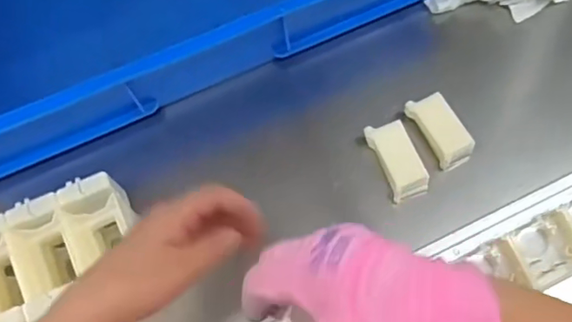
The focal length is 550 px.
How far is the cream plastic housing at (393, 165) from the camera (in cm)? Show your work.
Opposite edges: (382, 126), (414, 196)
Actual span ≈ 8.3 cm
Span in pixels = √((414 − 382)² + (196 − 126)²) = 77 px
Depth = focal length × actual span / span in pixels = 550 × 8.3 / 77 = 59.3 cm
